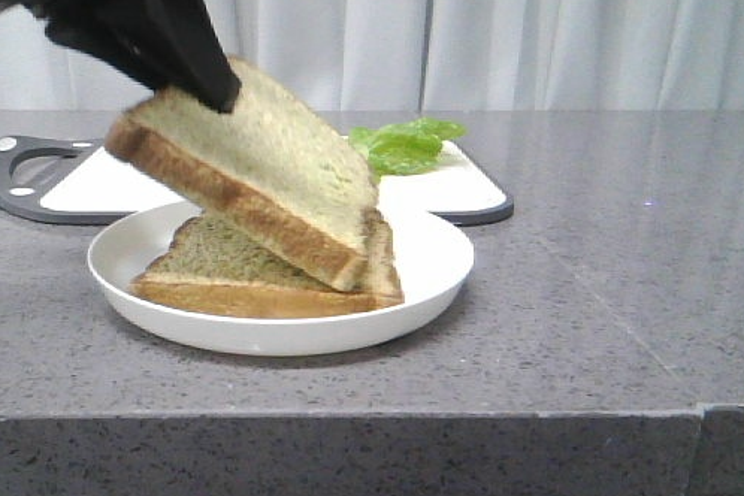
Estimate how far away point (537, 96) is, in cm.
85.6
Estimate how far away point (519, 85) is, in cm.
85.0
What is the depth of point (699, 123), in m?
0.85
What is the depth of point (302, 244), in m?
0.29
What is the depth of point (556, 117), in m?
0.85
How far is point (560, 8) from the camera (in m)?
0.80
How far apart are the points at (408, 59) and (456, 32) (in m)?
0.06
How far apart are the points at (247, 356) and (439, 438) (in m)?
0.08
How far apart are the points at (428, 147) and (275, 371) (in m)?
0.31
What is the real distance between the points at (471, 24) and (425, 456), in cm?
68.5
